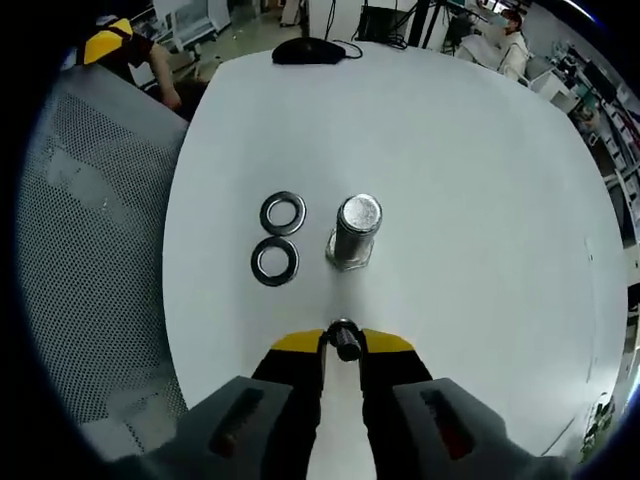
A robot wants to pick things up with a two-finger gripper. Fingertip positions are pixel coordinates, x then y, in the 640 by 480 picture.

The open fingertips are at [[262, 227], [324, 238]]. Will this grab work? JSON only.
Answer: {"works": false, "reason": "finger_hits_object"}

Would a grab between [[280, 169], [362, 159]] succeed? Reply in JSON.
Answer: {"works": false, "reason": "misses"}

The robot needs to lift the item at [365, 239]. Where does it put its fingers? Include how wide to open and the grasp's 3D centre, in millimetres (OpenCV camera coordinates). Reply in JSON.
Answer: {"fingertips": [[319, 269], [384, 208]], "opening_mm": 51, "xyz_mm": [11, -2, 115]}

